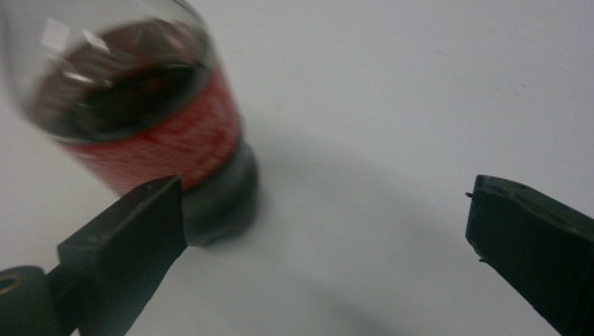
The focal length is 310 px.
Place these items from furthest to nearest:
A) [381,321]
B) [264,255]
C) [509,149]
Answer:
[509,149] → [264,255] → [381,321]

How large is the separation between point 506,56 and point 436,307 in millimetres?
196

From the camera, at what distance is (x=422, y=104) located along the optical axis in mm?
209

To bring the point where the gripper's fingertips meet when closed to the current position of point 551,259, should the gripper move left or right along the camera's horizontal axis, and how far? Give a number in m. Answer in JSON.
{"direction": "right", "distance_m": 0.047}

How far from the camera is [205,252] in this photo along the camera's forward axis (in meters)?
0.167

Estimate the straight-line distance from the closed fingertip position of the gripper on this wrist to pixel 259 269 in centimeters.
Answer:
7.1

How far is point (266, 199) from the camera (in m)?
0.181

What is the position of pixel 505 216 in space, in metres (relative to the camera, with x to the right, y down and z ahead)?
(0.052, 0.012, 0.076)

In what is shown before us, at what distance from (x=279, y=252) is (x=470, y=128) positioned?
14.3cm

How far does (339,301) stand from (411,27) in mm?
230

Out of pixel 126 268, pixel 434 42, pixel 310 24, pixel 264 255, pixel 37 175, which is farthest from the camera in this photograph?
pixel 310 24

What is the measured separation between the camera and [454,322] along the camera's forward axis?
5.36 inches

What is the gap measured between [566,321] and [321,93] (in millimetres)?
188

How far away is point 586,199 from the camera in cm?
16.1

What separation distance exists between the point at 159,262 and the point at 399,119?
0.173 meters

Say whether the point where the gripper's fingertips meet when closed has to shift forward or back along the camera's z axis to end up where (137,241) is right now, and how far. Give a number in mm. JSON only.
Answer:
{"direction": "back", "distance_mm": 42}

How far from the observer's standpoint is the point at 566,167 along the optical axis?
6.79 inches

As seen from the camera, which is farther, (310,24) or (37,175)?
(310,24)

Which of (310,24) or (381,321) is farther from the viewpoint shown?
(310,24)

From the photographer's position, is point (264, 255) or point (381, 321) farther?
point (264, 255)

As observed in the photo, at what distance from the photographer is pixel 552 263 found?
0.065 metres

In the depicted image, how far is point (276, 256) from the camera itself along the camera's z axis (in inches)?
6.36

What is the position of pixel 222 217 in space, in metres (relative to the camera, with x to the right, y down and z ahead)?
(-0.039, 0.026, 0.160)

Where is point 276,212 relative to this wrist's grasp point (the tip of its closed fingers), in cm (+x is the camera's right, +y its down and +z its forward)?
(-2.0, 1.9, 6.4)

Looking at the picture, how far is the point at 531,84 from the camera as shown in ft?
0.686

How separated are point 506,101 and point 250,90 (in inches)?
7.11

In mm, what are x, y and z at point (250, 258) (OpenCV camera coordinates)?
(-25, 48, 162)
